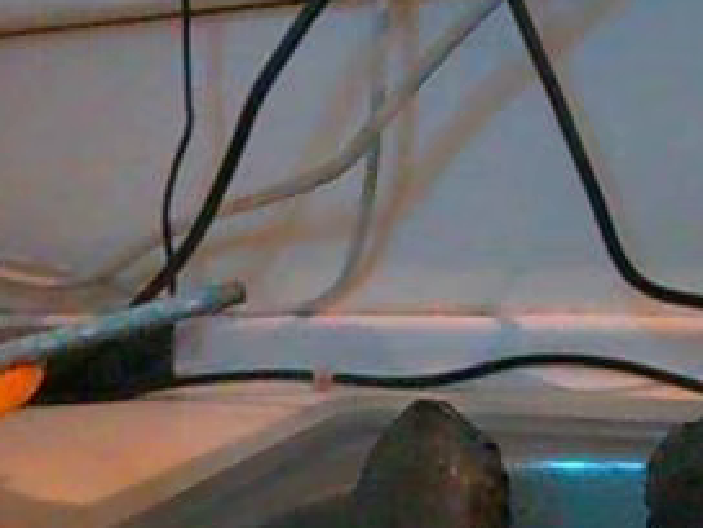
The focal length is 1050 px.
Q1. Please give distance of the point at (x=412, y=477) from the point at (x=156, y=218). Measure in cm.
A1. 51.3 cm.

Q2. I need to know if the point at (x=270, y=355) is closer than 30 cm to the camera.
A2. No.

Q3. How far is the point at (x=76, y=1) from me, looking through this camera, in cm?
A3. 58.2 cm.

Q4. depth check: the point at (x=156, y=218) beyond the point at (x=693, y=314)?
A4. Yes.

Q5. Give the depth of the point at (x=295, y=151) relative to the camera. Measure in cm.
A5. 54.8 cm.

Q6. closest to cam between the point at (x=213, y=6) and the point at (x=412, y=477)?
A6. The point at (x=412, y=477).

